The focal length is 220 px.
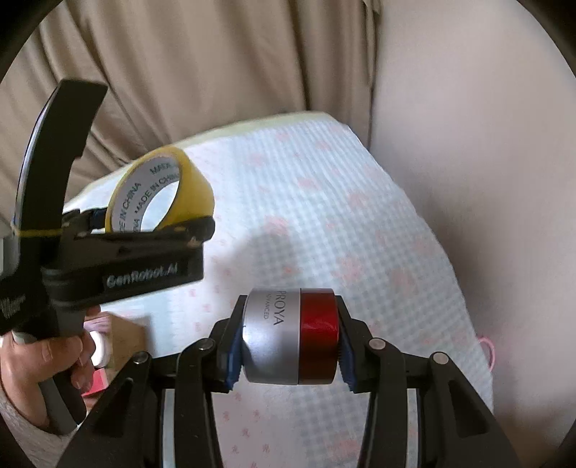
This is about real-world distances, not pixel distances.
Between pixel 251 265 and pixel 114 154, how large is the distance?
0.742 m

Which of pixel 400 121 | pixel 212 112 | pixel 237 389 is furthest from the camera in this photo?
pixel 212 112

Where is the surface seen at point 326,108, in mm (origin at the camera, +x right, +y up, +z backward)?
(137, 503, -683)

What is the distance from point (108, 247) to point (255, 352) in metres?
0.080

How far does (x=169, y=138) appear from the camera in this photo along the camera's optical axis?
63.7cm

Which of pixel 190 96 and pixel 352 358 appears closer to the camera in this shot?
pixel 352 358

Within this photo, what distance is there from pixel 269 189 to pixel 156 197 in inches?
11.73

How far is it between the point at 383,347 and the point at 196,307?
1.083 ft

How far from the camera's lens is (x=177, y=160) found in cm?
13.3

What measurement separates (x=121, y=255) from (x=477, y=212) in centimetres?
56.2

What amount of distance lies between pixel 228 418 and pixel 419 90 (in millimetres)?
778

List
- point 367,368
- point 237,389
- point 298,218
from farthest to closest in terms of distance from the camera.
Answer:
point 298,218, point 237,389, point 367,368

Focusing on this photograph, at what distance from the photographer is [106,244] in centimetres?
7.2

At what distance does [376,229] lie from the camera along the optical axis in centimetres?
38.1

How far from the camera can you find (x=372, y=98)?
585 mm

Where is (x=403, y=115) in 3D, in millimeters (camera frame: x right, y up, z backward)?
(327, 371, -485)

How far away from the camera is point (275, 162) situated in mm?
494

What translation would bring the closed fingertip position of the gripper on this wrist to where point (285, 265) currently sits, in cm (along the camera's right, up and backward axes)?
(-0.6, 0.4, -23.2)

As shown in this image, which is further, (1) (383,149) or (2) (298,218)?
(1) (383,149)

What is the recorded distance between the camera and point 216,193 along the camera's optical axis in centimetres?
46.1

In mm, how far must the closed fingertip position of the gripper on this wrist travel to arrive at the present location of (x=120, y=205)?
163

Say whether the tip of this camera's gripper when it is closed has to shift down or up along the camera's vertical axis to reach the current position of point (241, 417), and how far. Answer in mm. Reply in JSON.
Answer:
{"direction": "down", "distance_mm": 209}

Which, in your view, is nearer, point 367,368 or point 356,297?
point 367,368

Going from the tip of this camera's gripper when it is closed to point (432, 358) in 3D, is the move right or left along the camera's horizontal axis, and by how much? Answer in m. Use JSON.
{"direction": "right", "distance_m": 0.053}

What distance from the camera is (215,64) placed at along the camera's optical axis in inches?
17.71

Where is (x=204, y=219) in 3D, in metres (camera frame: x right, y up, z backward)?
(-0.056, 0.018, -0.140)

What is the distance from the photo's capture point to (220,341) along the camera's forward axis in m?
0.079
